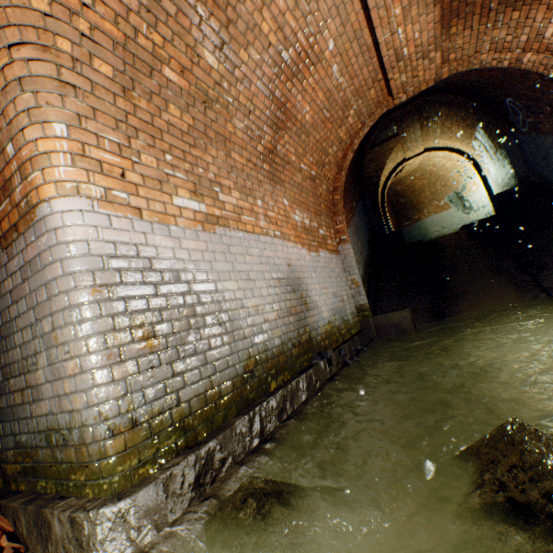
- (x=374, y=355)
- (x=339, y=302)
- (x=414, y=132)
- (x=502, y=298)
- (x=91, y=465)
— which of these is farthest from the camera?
(x=414, y=132)

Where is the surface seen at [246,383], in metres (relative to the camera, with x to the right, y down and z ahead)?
(-0.26, 0.92, 2.52)

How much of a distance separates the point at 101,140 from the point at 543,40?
20.2ft

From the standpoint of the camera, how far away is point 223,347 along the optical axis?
7.91 feet

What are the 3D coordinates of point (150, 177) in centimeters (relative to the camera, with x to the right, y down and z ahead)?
(-97, -75, 223)

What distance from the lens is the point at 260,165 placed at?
12.5ft

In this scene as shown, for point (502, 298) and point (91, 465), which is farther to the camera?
point (502, 298)

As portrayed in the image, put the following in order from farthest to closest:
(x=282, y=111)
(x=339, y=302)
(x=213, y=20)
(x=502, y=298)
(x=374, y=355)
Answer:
(x=502, y=298), (x=339, y=302), (x=374, y=355), (x=282, y=111), (x=213, y=20)

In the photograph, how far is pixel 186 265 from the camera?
2.32m

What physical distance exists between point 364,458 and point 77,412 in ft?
5.68

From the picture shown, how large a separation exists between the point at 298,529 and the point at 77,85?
109 inches

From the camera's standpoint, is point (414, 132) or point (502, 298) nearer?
point (502, 298)

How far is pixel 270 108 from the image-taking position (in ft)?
12.5

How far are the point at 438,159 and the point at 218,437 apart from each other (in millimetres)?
17531

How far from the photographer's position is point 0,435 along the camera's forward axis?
2.07 metres

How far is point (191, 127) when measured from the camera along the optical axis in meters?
2.74

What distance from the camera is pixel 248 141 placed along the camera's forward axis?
3555mm

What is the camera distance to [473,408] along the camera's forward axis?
2.93 m

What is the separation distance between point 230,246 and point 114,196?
1.17 m

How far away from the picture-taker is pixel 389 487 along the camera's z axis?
168 centimetres

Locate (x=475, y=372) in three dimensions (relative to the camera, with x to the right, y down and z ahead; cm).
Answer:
(260, 125, 388)

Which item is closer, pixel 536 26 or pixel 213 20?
pixel 213 20

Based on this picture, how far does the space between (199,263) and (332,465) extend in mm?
1829
